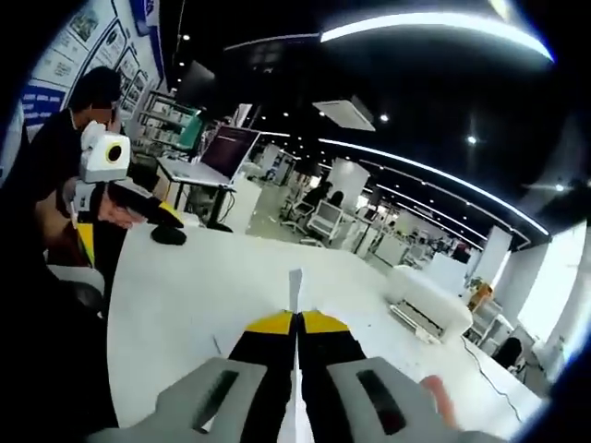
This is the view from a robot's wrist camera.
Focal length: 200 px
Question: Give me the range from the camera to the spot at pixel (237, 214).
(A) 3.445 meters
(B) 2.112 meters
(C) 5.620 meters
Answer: B

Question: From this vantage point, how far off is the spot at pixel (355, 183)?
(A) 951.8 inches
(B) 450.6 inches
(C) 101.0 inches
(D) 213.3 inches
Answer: D

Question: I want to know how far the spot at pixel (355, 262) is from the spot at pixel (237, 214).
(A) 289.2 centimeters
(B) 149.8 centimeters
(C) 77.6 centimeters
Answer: B

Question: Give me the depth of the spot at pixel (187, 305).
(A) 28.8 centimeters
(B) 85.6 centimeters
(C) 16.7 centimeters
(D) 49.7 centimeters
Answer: A

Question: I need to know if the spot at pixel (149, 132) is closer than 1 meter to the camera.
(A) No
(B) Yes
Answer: A

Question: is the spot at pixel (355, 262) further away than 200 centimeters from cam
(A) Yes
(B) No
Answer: B

